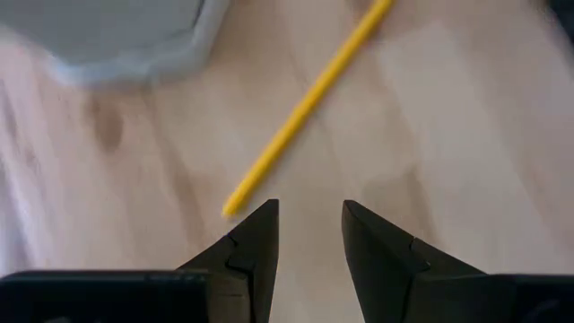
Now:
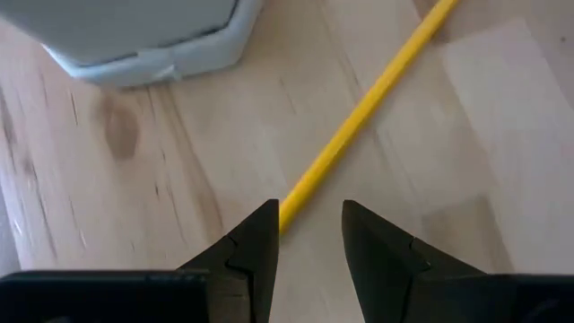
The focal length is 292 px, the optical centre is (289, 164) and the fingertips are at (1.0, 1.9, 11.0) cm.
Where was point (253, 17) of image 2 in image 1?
[215, 22]
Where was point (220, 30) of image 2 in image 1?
[185, 33]
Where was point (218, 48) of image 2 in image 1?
[186, 51]
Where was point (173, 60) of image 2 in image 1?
[147, 63]
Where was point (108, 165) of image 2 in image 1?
[98, 158]
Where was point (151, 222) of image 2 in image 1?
[136, 204]
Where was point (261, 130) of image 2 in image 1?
[225, 121]
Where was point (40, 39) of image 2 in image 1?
[38, 44]
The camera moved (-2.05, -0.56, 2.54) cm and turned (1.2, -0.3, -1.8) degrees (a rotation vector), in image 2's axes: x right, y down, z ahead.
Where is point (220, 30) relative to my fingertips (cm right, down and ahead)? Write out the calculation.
Match in image 1: (185, 33)
Lens distortion: small
With the camera's turn undone = (185, 33) rotated by (-1.2, 0.3, 1.8) degrees = (192, 37)
Shift in x = 192 - 220 = -28 px
Pixels from centre = 192 - 289 = -97 px
Depth = (focal length · move right - pixels from centre · move ahead) / shift = (292 · (-2.05) - (-97) · 2.54) / (-28) = (-598.6 - (-246.38)) / (-28) = -352.22 / (-28) = 12.6 cm
Right of the camera = (x - centre x) · depth / focal length = (220 - 289) · 12.6 / 292 = -3.0 cm
Down from the camera = (y - centre y) · depth / focal length = (30 - 164) · 12.6 / 292 = -5.8 cm
Offset = (right, down, depth) - fingertips = (-3.0, -5.8, 12.6) - (1.0, 1.9, 11.0) = (-4.0, -7.7, 1.6) cm
Between the fingers? no
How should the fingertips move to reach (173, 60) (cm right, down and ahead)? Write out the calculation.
Match in image 1: (147, 63)
Lens distortion: small
With the camera's turn undone = (147, 63) rotated by (-1.2, 0.3, 1.8) degrees = (153, 66)
Shift in x = 153 - 173 = -20 px
Pixels from centre = 153 - 289 = -136 px
Depth = (focal length · move right - pixels from centre · move ahead) / shift = (292 · (-2.05) - (-136) · 2.54) / (-20) = (-598.6 - (-345.44)) / (-20) = -253.16 / (-20) = 12.7 cm
Right of the camera = (x - centre x) · depth / focal length = (173 - 289) · 12.7 / 292 = -5.0 cm
Down from the camera = (y - centre y) · depth / focal length = (60 - 164) · 12.7 / 292 = -4.5 cm
Offset = (right, down, depth) - fingertips = (-5.0, -4.5, 12.7) - (1.0, 1.9, 11.0) = (-6.0, -6.4, 1.7) cm
Between the fingers? no
